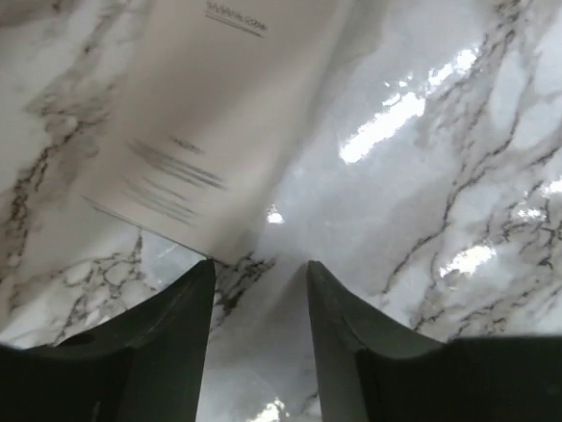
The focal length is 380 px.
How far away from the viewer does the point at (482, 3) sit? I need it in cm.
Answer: 14.5 centimetres, roughly.
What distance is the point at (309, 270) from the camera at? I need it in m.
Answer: Depth: 0.143 metres.
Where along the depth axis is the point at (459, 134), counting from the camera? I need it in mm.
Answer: Approximately 147 millimetres.
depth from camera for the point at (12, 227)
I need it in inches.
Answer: The point at (12, 227) sits about 6.4 inches away.
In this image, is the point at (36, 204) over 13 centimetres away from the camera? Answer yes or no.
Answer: yes
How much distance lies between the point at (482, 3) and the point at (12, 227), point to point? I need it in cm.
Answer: Around 21.4 centimetres, point to point.
